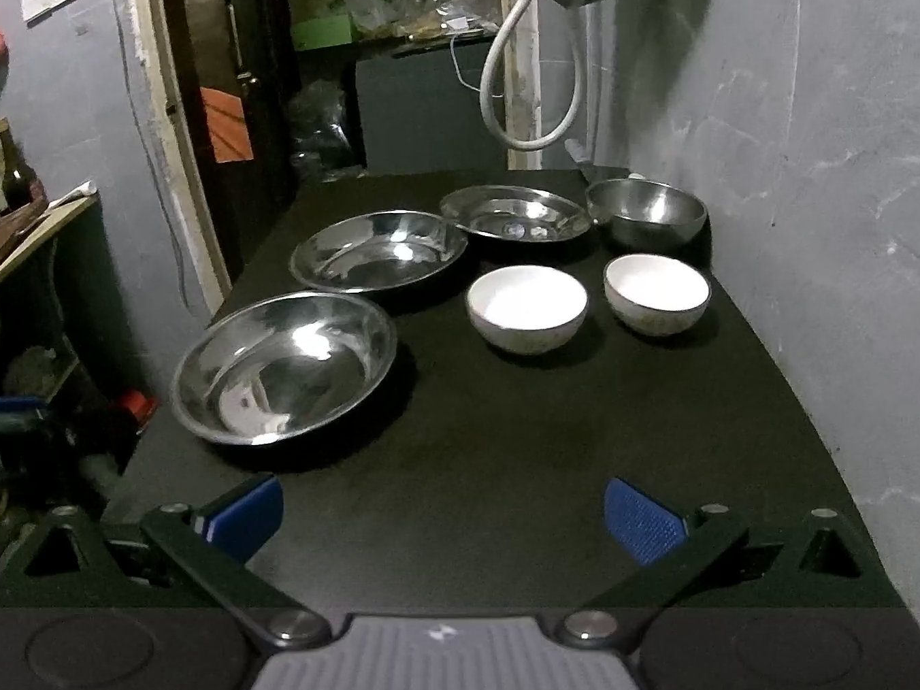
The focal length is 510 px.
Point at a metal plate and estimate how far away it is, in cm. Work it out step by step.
Location: (514, 214)
Edges: (440, 204), (591, 223)
Apparent size = sqrt((591 - 440)^2 + (223 - 204)^2) = 152 px
Actual size: about 15.8 cm
Depth = focal length * actual size / apparent size = 510 * 15.8 / 152 = 53.0 cm
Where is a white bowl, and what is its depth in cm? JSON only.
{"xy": [526, 309], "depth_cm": 37.8}
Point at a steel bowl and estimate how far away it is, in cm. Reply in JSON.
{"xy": [288, 364], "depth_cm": 36.1}
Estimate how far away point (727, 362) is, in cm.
33.7
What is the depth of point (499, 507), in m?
0.262
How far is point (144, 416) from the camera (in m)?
1.160
